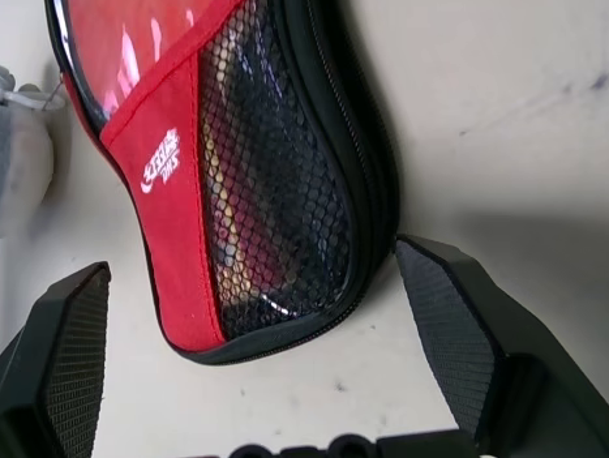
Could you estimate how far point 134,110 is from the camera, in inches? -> 8.3
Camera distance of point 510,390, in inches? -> 3.4
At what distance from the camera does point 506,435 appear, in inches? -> 3.6
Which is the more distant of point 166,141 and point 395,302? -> point 166,141
